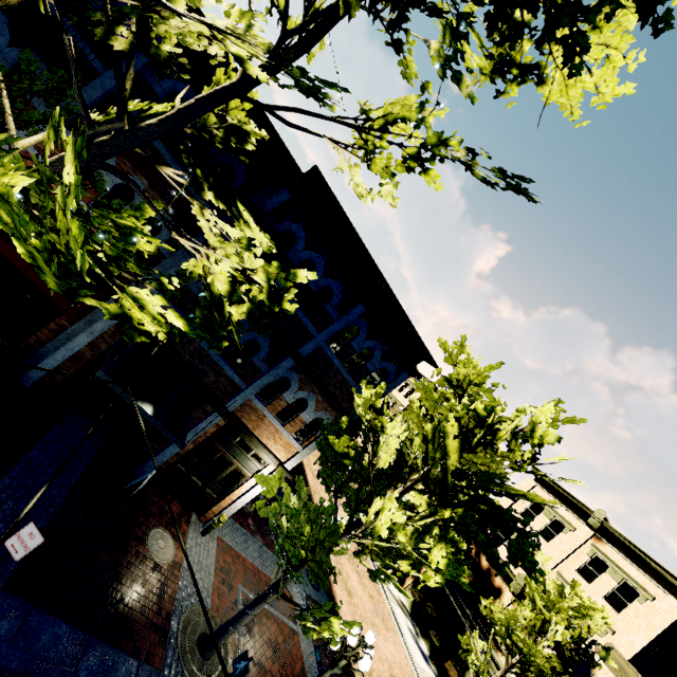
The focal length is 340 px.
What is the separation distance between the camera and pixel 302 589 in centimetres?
1432

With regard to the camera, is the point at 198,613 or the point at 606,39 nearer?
the point at 606,39

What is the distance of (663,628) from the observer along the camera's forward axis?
18188 mm

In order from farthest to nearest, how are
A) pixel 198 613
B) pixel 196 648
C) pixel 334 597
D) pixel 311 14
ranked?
1. pixel 334 597
2. pixel 198 613
3. pixel 196 648
4. pixel 311 14

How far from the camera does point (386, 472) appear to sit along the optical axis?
31.5 feet

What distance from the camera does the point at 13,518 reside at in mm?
6684

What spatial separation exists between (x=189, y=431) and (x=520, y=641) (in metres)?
19.7

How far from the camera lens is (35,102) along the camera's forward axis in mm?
7973

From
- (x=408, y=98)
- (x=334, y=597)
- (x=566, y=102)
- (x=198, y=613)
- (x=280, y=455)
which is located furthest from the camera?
(x=334, y=597)

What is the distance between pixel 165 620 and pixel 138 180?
36.1 ft

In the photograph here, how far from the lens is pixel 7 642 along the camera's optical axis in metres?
5.46

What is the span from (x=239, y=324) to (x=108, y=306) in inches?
131

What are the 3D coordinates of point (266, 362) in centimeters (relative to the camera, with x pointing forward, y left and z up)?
(1069, 229, -75)

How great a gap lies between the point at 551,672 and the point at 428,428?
1770 cm

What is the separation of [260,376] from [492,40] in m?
9.91

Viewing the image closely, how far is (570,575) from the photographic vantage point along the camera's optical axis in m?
22.2

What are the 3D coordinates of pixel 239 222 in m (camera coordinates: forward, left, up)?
(7.49, 2.19, 2.56)

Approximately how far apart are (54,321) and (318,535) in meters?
9.05

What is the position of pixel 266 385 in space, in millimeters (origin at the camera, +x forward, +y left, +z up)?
(10789, 2310, -1500)

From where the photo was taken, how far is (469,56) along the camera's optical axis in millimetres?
6531

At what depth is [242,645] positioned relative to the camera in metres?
9.64

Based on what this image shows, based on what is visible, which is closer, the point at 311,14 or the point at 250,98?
the point at 250,98

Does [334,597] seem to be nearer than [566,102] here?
No
